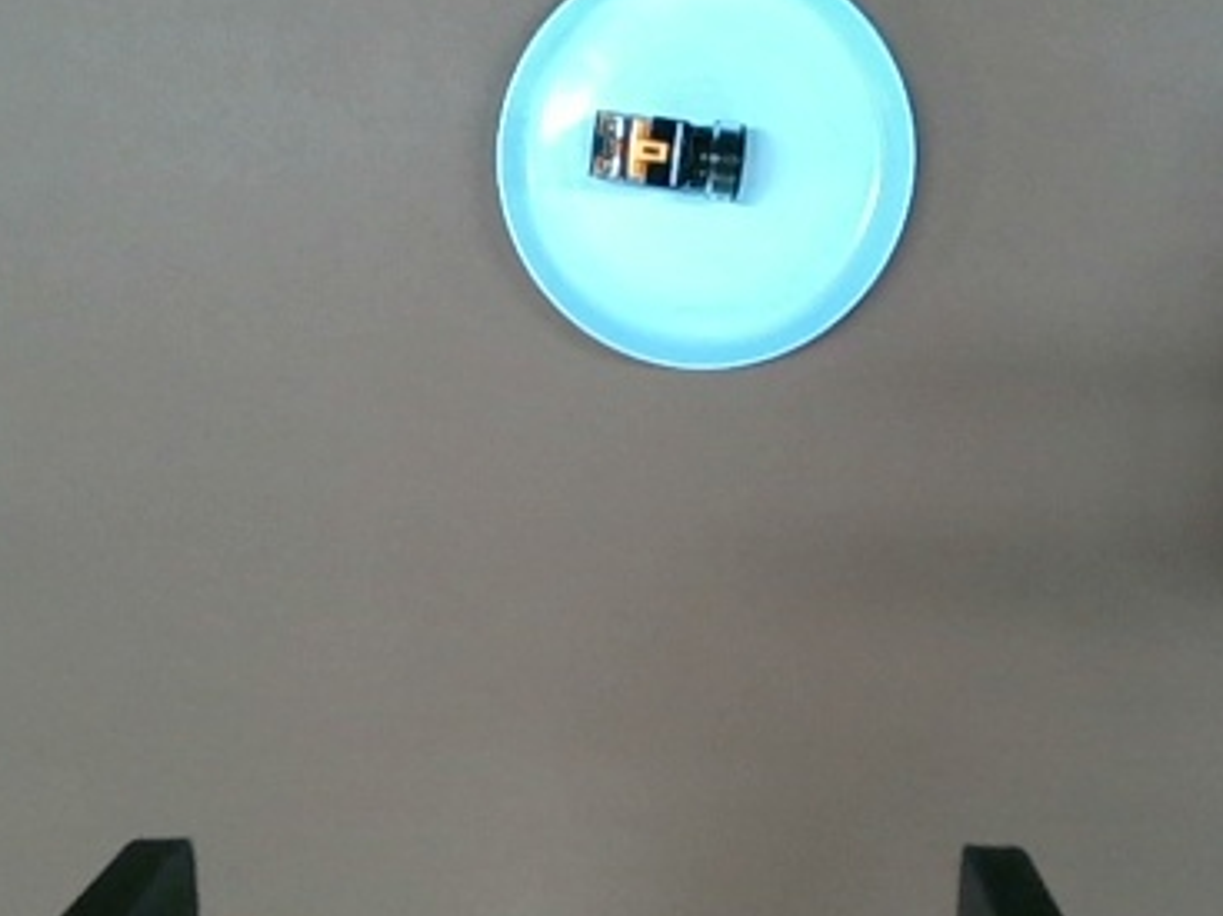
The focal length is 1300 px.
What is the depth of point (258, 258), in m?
0.606
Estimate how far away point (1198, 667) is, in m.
0.628
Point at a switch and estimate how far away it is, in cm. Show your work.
Location: (674, 151)
Edges: (590, 144), (745, 165)
Size in pixels = √((745 - 590)² + (165 - 144)²) = 156 px
True size ≈ 6.9 cm
Depth = focal length × true size / size in pixels = 1300 × 6.9 / 156 = 57.5 cm
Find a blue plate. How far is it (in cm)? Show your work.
Location: (818, 248)
Edges: (498, 156), (914, 156)
Size in pixels = 914 - 498 = 416 px
True size ≈ 18.6 cm
Depth = focal length × true size / size in pixels = 1300 × 18.6 / 416 = 58.1 cm
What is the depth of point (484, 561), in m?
0.629
